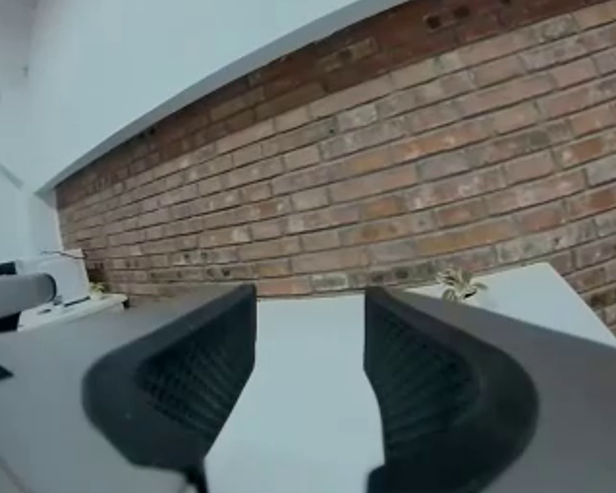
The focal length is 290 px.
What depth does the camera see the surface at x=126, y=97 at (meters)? 0.84 meters
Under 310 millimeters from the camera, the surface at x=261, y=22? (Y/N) N
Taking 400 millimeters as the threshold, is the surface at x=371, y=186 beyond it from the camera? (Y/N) Y
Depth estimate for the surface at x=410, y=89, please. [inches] 23 inches
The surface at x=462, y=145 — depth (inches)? 23 inches
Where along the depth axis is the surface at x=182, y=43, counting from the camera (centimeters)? 68 centimeters
